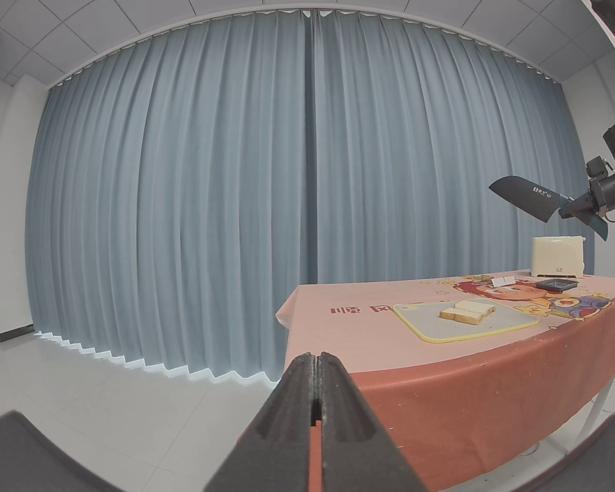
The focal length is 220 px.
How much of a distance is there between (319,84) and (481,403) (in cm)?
168.3

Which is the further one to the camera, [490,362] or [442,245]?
[442,245]

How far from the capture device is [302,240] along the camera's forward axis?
50.11 inches

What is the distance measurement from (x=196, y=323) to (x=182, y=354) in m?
0.295

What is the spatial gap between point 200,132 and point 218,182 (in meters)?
0.401

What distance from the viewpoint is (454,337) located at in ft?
0.932

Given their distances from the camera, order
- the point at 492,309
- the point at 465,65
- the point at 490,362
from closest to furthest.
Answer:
the point at 490,362, the point at 492,309, the point at 465,65

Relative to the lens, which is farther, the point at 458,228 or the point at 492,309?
the point at 458,228

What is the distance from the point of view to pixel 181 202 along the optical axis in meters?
1.287

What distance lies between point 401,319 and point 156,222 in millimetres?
1522

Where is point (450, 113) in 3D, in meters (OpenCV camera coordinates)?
(1.053, -0.979, 1.280)

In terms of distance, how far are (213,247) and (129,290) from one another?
29.51 inches

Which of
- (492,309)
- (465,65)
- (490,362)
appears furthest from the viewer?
(465,65)

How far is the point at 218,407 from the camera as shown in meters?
1.017

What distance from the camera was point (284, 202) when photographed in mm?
1281

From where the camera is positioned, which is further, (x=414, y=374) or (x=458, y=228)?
(x=458, y=228)

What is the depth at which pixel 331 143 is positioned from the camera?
1281 millimetres

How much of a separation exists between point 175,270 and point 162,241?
8.41 inches

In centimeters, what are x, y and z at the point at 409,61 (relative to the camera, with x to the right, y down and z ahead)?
(79.6, -144.5, 129.2)

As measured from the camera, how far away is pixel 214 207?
131.3cm

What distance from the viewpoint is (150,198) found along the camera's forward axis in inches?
50.60

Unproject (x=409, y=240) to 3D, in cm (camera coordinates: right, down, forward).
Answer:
(64.0, -3.6, 130.2)

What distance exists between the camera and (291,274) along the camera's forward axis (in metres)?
1.280
